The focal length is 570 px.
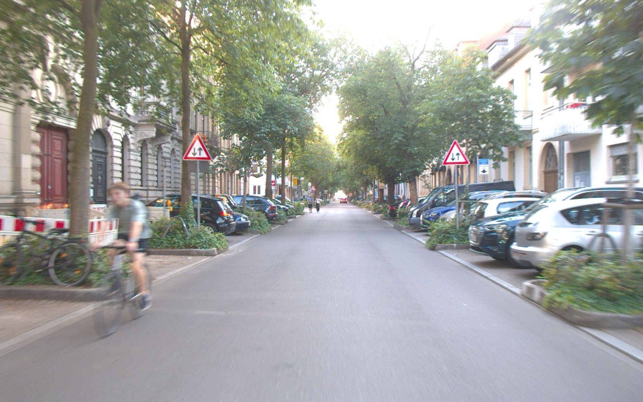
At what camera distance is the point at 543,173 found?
2725 centimetres

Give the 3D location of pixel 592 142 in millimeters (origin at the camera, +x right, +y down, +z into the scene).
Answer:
(10472, -2166, 21997)

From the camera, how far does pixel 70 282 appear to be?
927cm

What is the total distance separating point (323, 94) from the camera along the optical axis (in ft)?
119

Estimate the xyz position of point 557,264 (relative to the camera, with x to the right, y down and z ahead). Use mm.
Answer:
(3437, 879, 8305)

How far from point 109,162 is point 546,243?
2029cm

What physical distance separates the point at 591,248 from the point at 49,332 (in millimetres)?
7885

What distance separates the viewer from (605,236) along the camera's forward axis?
27.6ft

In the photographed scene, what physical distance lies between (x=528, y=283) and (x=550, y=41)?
365 centimetres

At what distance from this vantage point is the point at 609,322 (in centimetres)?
682

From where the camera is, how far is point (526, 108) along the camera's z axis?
2974cm

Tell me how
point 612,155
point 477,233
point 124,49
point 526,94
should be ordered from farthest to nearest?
point 526,94, point 612,155, point 477,233, point 124,49

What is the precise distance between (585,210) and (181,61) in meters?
13.4

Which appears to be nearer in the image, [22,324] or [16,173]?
[22,324]

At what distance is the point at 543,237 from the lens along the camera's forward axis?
33.8ft

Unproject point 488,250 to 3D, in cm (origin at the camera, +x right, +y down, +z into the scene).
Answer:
(374, 106, 1278)

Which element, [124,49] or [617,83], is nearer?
[617,83]

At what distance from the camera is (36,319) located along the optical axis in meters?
7.62

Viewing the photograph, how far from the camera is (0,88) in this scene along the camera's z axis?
1395 cm

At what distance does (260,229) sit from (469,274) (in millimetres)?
14859

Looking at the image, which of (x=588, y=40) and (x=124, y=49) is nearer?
(x=588, y=40)

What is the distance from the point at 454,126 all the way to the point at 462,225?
3.07 metres

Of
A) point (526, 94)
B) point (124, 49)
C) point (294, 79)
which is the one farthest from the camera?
point (294, 79)
